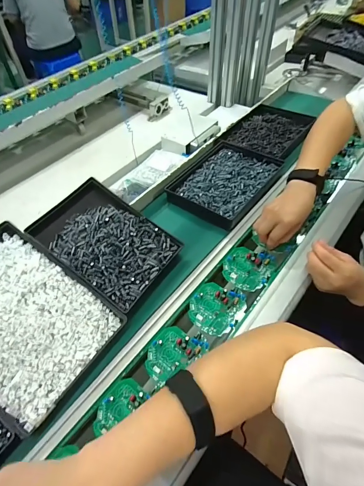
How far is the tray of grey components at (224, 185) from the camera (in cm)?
64.5
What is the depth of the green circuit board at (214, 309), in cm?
47.9
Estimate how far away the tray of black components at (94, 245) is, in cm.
51.5
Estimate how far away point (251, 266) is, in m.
0.52
